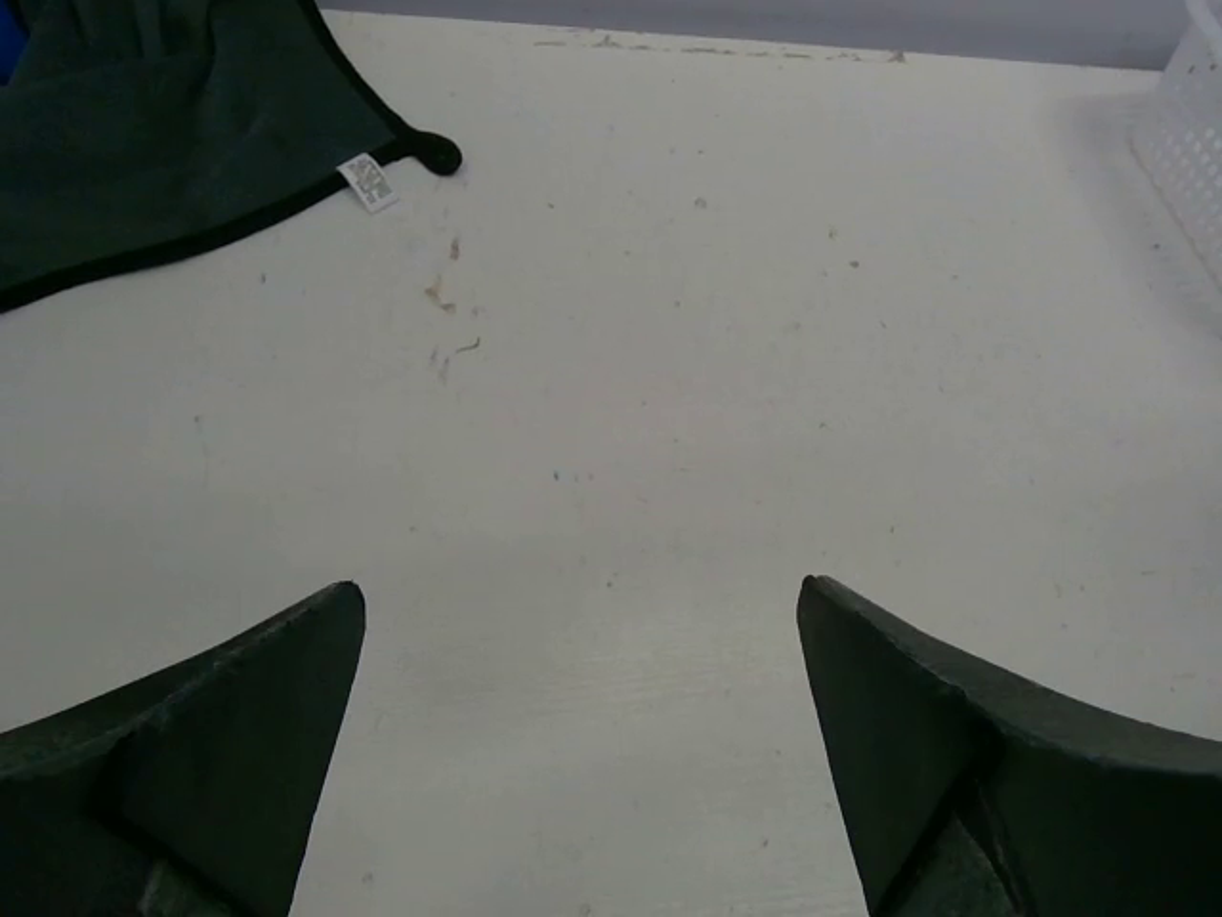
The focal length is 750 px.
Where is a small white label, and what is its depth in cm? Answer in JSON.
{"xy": [369, 180], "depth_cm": 44.1}
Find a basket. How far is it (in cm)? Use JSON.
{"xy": [1194, 134], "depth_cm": 52.1}
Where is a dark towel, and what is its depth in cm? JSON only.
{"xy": [155, 134], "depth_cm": 40.3}
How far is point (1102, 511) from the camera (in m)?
0.442
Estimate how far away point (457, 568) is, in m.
0.366
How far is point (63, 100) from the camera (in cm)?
38.3
